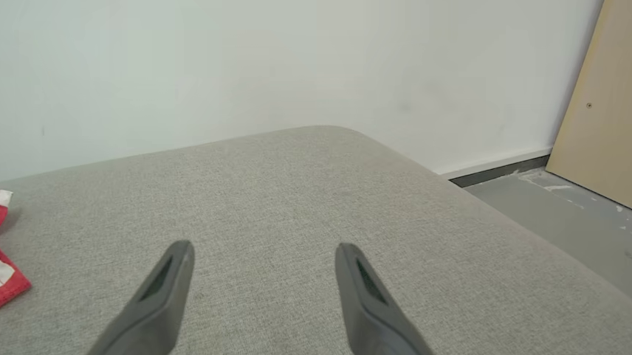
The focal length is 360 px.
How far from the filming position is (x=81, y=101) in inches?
21.52

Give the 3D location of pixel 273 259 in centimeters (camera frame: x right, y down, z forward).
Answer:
(-3.0, 5.8, 25.1)

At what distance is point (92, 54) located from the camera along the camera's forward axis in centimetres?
52.9

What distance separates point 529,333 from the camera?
8.89 inches

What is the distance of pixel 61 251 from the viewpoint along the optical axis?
24.0cm

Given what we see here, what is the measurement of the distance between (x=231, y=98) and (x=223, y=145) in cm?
23.7

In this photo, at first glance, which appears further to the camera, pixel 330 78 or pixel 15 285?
pixel 330 78

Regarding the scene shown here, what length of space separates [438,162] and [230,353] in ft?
2.83

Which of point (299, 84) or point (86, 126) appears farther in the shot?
point (299, 84)

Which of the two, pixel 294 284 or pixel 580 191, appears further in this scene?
pixel 580 191

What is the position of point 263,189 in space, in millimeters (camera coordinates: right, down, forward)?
(-49, 11, 336)

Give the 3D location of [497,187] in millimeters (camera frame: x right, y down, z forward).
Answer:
(492, 30, 1064)

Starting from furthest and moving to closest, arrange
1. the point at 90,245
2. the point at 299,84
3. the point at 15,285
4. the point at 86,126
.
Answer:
the point at 299,84 > the point at 86,126 > the point at 90,245 > the point at 15,285

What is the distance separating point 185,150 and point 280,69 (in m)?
0.31

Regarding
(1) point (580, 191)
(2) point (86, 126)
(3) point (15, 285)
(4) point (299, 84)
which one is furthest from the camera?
(1) point (580, 191)

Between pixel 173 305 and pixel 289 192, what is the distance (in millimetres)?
256

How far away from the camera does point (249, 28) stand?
0.62m

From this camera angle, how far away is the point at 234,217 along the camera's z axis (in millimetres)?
291

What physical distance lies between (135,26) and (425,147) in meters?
0.68

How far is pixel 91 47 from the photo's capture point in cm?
52.4

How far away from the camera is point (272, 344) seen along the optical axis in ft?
0.65

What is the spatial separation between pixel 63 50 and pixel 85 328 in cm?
49.1

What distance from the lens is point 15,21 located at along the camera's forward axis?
46.7 centimetres
